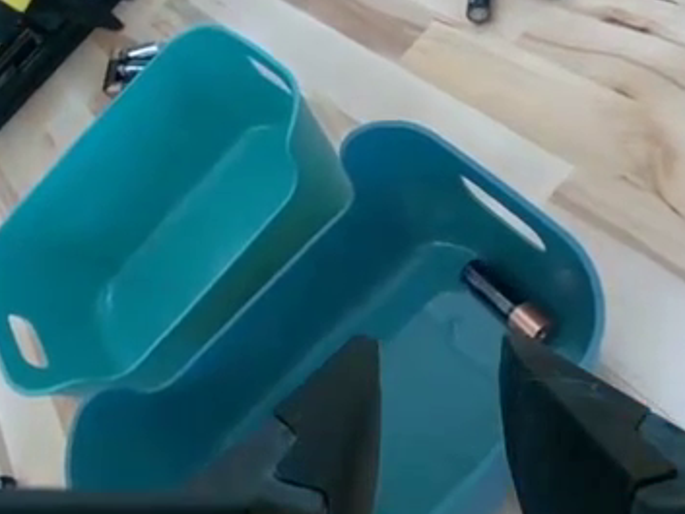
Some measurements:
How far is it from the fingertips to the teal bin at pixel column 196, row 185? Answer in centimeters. That's about 34.5 cm.
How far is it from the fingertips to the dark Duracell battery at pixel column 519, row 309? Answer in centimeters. That's about 16.8 cm.
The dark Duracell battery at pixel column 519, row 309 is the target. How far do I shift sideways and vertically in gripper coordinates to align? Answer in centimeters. Move 5.2 cm to the right and 5.9 cm down.
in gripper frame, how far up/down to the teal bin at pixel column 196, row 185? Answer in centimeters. The TCP, moving up or down in gripper coordinates to center on the teal bin at pixel column 196, row 185, needs to go 4.7 cm down.
